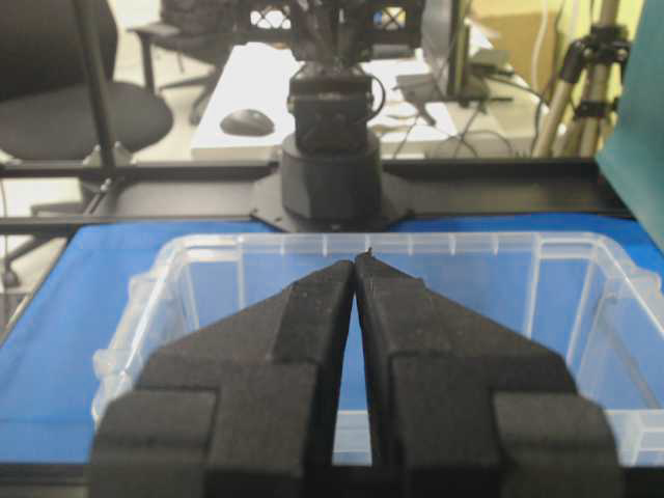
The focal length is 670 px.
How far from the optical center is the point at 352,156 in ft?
2.416

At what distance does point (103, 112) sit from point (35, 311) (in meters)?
0.349

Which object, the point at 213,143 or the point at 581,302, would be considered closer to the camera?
the point at 581,302

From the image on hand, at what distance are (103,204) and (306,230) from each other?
10.83 inches

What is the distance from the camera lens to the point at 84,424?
0.520 m

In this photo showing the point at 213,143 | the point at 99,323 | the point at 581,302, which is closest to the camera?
the point at 581,302

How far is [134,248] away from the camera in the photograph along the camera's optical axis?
75.0 centimetres

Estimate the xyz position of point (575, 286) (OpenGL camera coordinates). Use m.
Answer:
(0.178, -0.020, -0.485)

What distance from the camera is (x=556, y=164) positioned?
2.918ft

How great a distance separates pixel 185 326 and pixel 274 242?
0.279 ft

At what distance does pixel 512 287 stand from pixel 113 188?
1.909 feet

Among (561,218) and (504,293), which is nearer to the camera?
(504,293)

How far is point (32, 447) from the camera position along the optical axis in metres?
0.504

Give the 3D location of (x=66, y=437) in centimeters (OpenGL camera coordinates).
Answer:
(-19.7, -13.5, -51.0)

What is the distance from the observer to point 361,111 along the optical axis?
71.3 centimetres

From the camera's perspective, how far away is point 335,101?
0.698 m

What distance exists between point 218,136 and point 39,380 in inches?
24.06

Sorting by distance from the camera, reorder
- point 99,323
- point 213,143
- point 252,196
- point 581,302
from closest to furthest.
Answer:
point 581,302 < point 99,323 < point 252,196 < point 213,143

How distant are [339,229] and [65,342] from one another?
30.4cm

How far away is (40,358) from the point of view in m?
0.588

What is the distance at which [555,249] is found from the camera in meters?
0.469

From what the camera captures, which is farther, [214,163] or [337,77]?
[214,163]

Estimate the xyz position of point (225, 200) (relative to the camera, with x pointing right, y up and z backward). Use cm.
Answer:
(-12.9, 7.3, -85.1)
